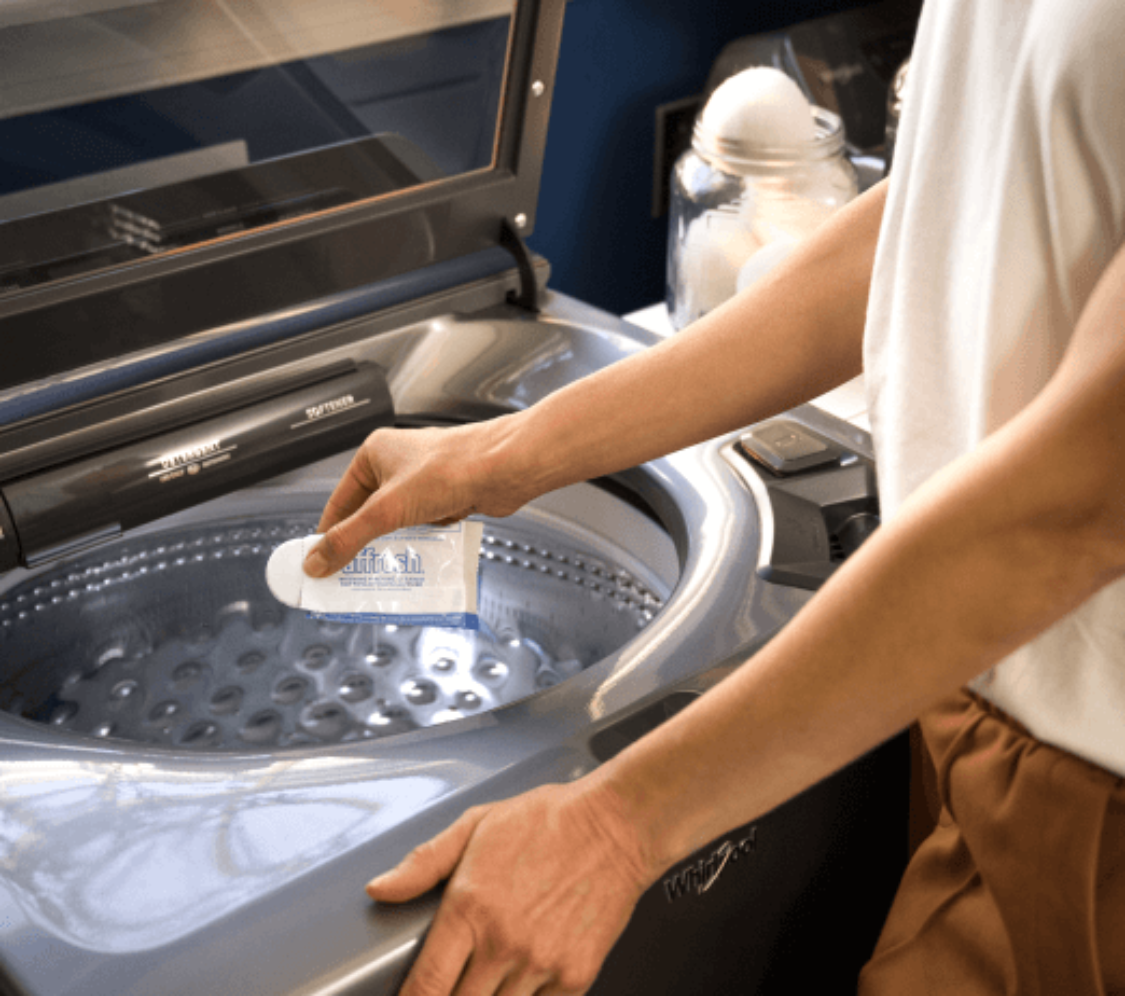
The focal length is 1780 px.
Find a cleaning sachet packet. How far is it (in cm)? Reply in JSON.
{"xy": [389, 578], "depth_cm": 98.9}
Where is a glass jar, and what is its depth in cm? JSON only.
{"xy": [746, 210], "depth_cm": 134.5}
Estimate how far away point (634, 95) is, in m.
1.652
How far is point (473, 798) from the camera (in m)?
0.840
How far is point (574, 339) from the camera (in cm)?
120.7
